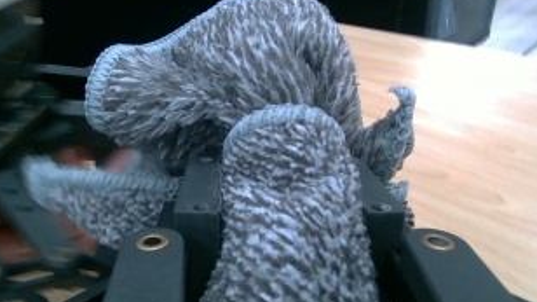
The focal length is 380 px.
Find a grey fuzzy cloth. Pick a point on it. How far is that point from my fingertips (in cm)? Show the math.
Where the fingertips would meet: at (271, 180), depth ≈ 11.2 cm
Grey fuzzy cloth: at (265, 124), depth ≈ 8.5 cm
Forward = object depth - fingertip depth = 8.5 - 11.2 = -2.7 cm
Right of the fingertips ≈ -0.3 cm
Down from the fingertips ≈ -1.4 cm
Distance = sqrt(forward^2 + right^2 + down^2) = sqrt((-2.7)^2 + (-0.3)^2 + (-1.4)^2) = 3.1 cm
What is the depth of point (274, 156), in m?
0.082
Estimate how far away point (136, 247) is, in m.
0.069
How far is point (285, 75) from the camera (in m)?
0.092
